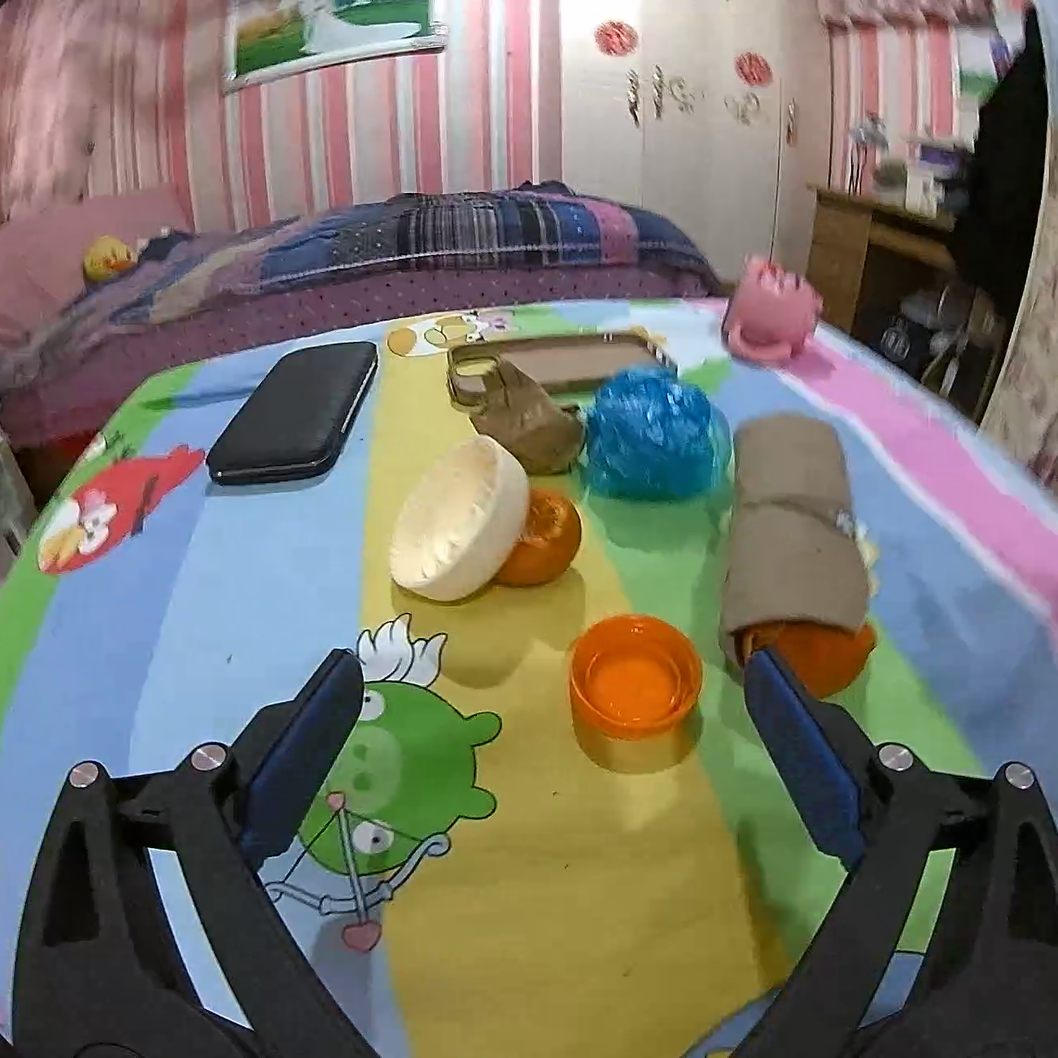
Input: To tow the brown roll closer to the centre of the photo, which side of it should the rope be tied to, left or right?
A: left
B: right
Output: A
Input: Trimming the picture from its right side, which would disappear sooner: the brown roll or the orange fruit at x=544, y=539?
A: the orange fruit
B: the brown roll
Output: B
